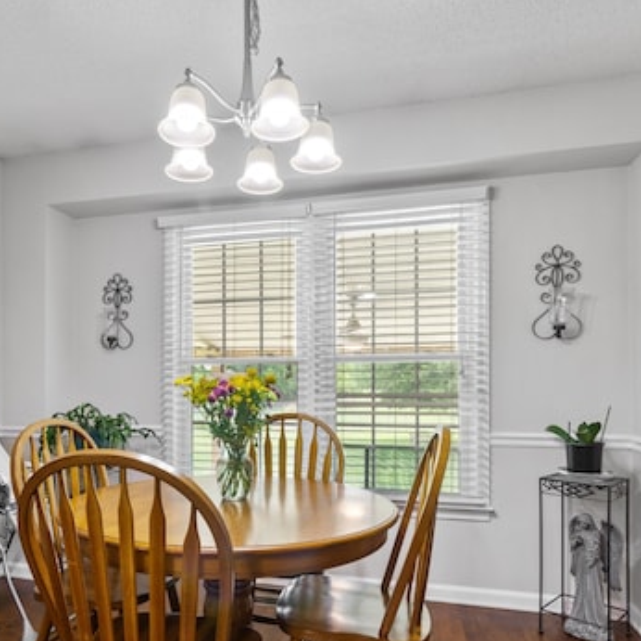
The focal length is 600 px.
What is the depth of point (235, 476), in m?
2.027
